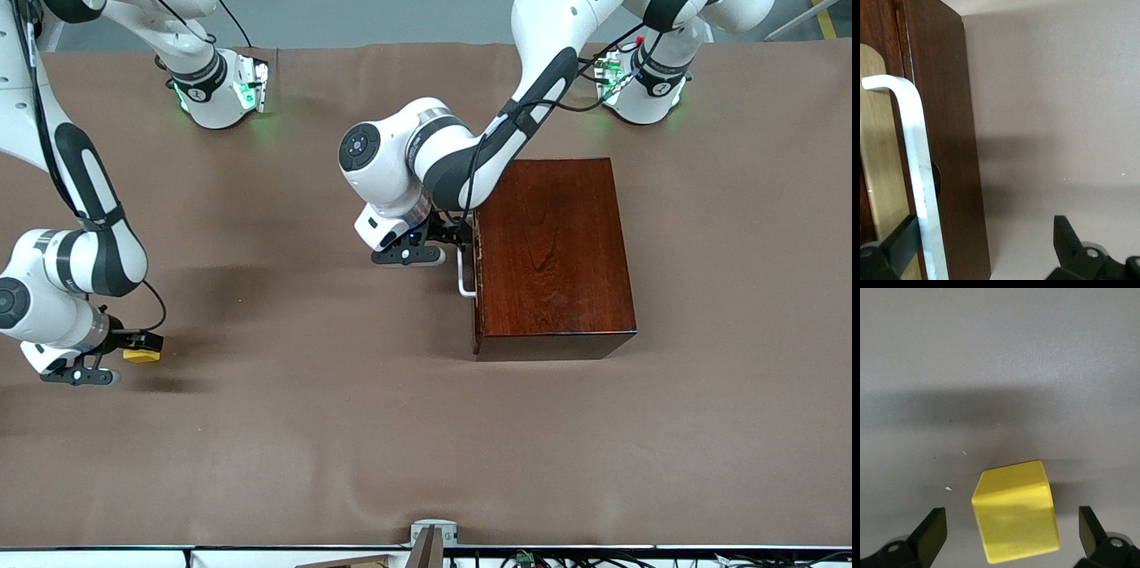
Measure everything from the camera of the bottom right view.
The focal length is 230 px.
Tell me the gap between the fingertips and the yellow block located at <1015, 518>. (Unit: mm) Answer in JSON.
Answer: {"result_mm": 18}
